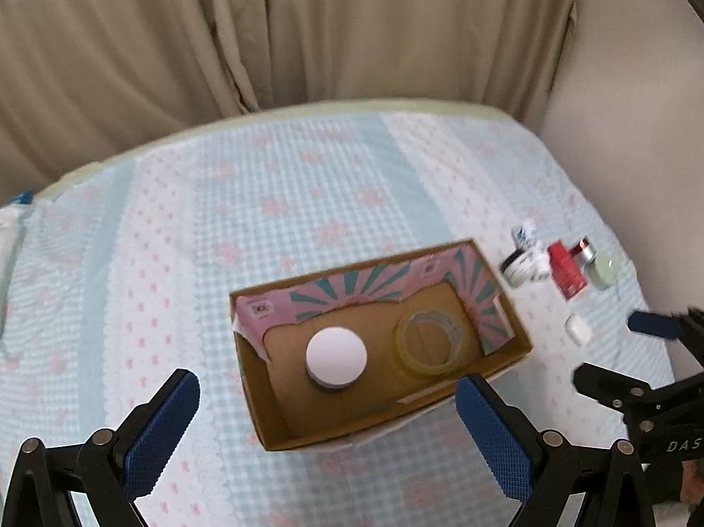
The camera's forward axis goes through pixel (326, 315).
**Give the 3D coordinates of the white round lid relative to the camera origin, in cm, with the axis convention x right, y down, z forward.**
(0.7, 7.0, 34.7)

